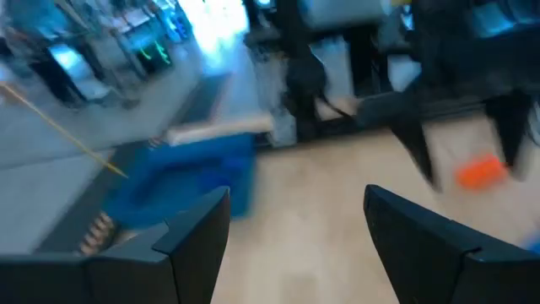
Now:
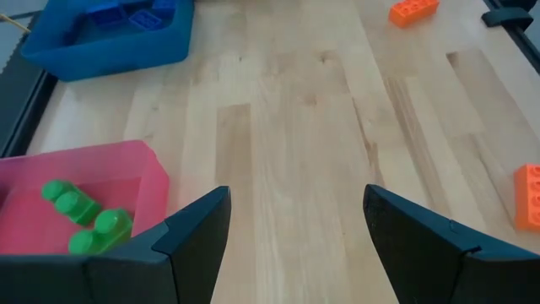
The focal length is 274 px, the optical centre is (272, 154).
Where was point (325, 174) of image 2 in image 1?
out of view
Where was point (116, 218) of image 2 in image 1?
out of view
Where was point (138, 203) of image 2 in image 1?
out of view
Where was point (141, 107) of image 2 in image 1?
hidden
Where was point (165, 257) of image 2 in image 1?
on the gripper
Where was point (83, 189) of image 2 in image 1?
out of view
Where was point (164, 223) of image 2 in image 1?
on the gripper
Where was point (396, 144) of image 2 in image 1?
out of view
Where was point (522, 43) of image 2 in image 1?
out of view
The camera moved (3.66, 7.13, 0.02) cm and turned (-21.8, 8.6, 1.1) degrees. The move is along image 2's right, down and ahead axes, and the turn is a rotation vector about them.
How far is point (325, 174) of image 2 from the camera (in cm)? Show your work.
Same point in image 1: out of view, so can't triangulate
Depth ~ 32.4 cm
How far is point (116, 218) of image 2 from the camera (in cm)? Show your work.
Same point in image 1: out of view, so can't triangulate
Depth ~ 29.9 cm
